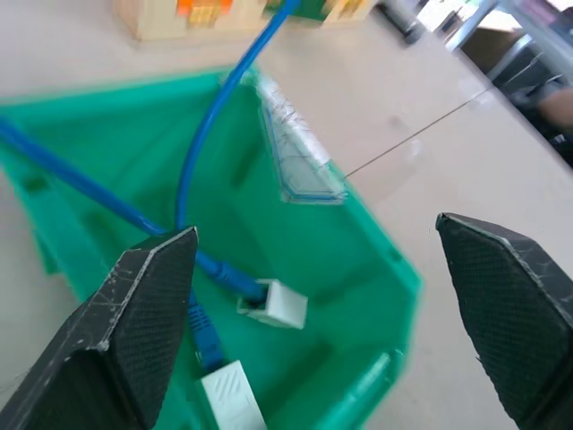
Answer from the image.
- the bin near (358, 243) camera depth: 16.9 cm
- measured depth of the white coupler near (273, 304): 18.5 cm
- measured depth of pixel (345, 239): 17.4 cm
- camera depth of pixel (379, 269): 16.6 cm
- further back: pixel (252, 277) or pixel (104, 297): pixel (252, 277)
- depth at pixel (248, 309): 19.4 cm
